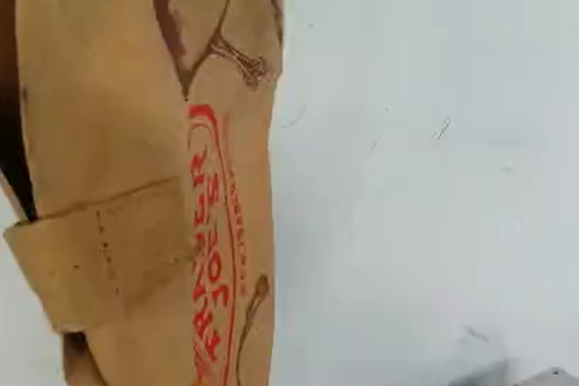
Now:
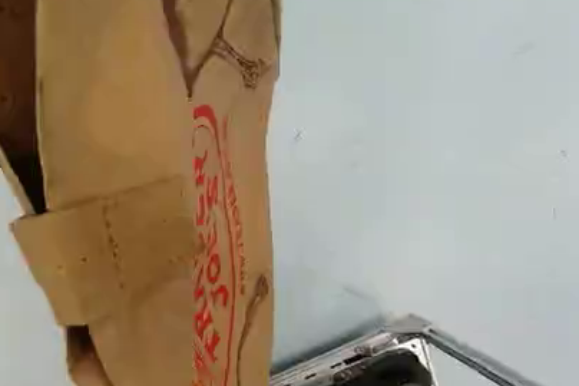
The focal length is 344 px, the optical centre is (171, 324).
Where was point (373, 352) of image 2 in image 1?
out of view
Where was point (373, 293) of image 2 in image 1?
[501, 336]
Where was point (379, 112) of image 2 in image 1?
[559, 101]
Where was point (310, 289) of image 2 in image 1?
[425, 331]
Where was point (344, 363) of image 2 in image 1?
out of view
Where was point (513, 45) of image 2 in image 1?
out of view
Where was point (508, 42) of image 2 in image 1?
out of view
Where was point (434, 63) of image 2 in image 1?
out of view
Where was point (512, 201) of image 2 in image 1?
out of view
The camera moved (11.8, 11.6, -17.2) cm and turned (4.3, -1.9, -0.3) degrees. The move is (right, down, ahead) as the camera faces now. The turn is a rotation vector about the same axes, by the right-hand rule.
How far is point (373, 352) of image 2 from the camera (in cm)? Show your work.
Match in image 1: out of view, so can't triangulate
Estimated depth ≈ 60.7 cm
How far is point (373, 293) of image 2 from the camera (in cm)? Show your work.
Match in image 1: (501, 336)
Lens distortion: too large to triangulate
Estimated depth ≈ 65.2 cm
